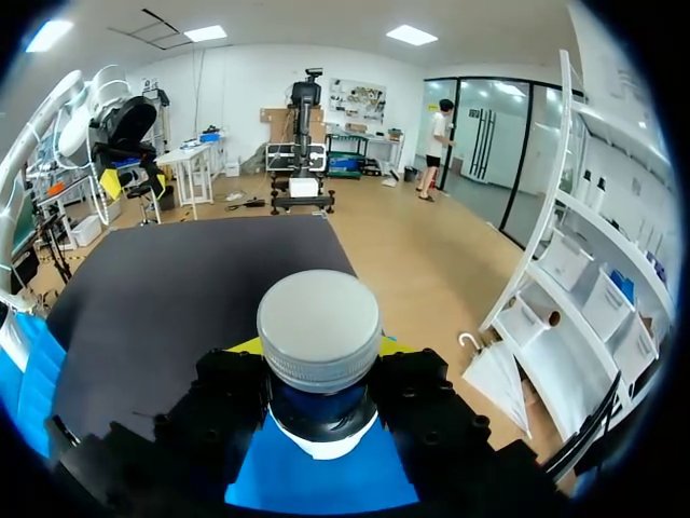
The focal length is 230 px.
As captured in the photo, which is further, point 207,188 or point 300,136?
point 207,188

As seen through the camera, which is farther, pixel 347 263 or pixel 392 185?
pixel 392 185

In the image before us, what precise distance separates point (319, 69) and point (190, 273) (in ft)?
7.767

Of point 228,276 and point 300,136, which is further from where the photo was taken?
point 300,136

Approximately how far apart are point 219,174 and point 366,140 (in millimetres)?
2604

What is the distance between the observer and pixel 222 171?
3372 mm

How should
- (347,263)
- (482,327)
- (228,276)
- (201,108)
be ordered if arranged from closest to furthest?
(228,276)
(347,263)
(482,327)
(201,108)

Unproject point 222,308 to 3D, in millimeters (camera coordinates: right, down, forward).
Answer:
(-168, 85, 314)

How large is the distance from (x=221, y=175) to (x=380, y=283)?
319.2 centimetres

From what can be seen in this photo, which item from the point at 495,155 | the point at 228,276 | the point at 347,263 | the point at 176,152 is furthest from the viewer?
the point at 495,155

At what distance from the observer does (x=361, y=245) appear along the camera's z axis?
78.11 inches

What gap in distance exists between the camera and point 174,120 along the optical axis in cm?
278.0

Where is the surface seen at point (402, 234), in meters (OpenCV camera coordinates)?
(0.704, -0.181, 2.217)

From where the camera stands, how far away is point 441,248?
6.745 ft

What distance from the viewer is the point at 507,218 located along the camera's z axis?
2488 mm

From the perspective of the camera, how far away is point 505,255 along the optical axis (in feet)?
6.761

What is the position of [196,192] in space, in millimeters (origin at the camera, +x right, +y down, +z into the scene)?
(-1776, -787, 2536)

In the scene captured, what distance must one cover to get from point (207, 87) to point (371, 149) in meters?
3.285

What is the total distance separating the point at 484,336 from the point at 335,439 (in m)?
1.490

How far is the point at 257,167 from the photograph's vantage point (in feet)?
11.552

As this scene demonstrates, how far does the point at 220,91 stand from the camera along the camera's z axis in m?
2.797

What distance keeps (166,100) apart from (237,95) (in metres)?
1.302

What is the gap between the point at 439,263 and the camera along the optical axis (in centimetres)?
184.0
